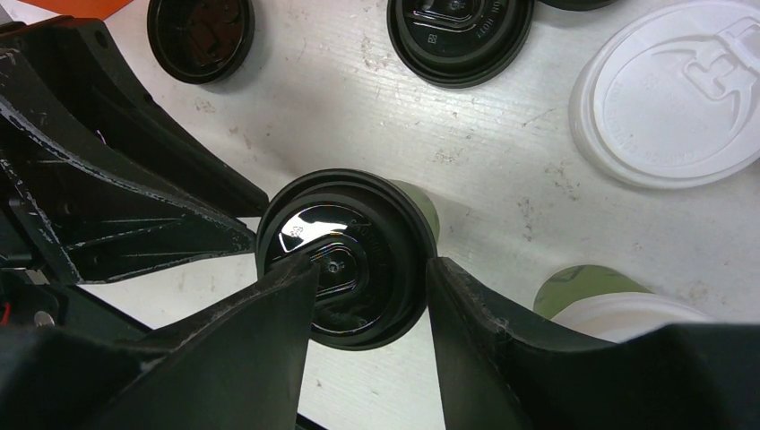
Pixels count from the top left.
Operator: Suppose you list the objects from nearest to farthest relative to the camera. Is the black lid at (199,29) listed earlier than the white lid at (613,317)? Return JSON.
Robot: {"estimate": "no"}
Operator: If the black lid at (199,29) swapped spots with whatever lies at the centre of the frame, would the centre item head right or left? Return JSON.
Robot: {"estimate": "left"}
Operator: Were this image turned on its side clockwise, would the black lid at (199,29) be shown below or above the white lid at (613,317)? Return JSON.
Robot: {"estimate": "above"}
